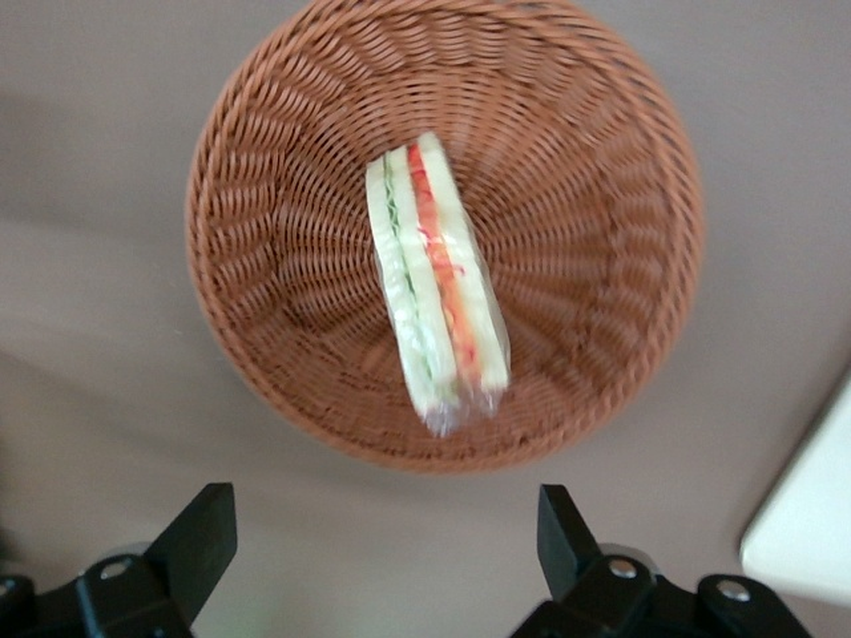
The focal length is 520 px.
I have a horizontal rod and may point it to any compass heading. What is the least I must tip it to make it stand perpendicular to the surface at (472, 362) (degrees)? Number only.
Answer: 55
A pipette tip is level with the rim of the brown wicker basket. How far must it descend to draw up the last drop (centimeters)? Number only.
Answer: 4.7
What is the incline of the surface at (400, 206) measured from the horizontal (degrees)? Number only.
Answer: 45
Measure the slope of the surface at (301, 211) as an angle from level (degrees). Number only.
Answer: 4
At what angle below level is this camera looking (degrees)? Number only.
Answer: 66
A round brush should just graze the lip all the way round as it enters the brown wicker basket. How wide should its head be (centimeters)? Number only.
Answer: 27.9
